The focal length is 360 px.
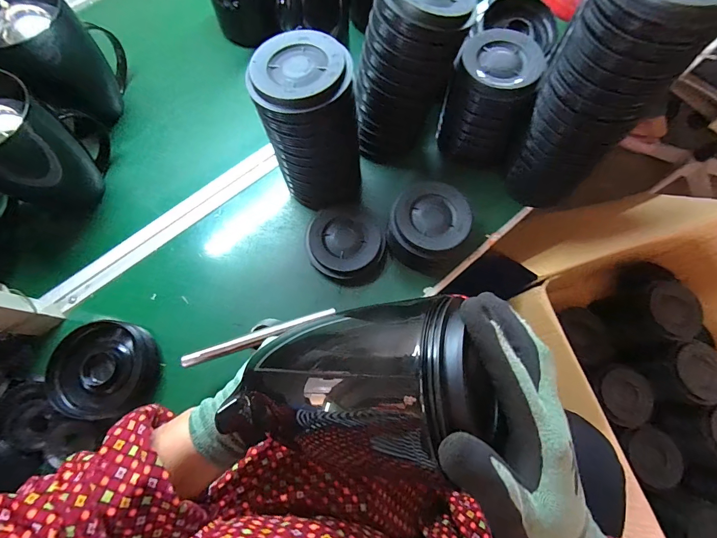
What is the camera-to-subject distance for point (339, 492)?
375 millimetres

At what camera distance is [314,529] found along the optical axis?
0.916ft

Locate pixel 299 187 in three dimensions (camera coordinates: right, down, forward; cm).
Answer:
(-9.4, -13.2, 57.2)

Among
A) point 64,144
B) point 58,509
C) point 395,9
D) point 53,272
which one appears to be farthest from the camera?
point 53,272

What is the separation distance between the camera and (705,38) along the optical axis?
326 mm

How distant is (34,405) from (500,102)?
2.481 ft

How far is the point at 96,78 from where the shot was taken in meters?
0.541

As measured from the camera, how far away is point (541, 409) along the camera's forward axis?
21.8 centimetres

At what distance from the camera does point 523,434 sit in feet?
0.709

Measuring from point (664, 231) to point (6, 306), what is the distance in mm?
1064

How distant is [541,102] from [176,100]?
0.620 metres

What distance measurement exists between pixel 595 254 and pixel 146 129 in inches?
32.22

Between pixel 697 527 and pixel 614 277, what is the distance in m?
0.514

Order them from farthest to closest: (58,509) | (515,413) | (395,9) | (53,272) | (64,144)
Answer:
(53,272) > (64,144) > (395,9) > (58,509) > (515,413)

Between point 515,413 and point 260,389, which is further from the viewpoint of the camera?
point 260,389

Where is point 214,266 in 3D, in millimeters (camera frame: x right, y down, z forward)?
(-223, -6, 555)

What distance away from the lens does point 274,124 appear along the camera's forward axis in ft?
1.483

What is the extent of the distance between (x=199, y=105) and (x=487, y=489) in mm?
739

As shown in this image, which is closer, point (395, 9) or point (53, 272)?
point (395, 9)

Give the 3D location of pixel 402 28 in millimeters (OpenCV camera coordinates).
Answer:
(55, -298, 432)

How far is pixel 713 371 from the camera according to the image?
734mm

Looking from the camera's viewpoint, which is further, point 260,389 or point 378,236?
point 378,236

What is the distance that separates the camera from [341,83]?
0.396m
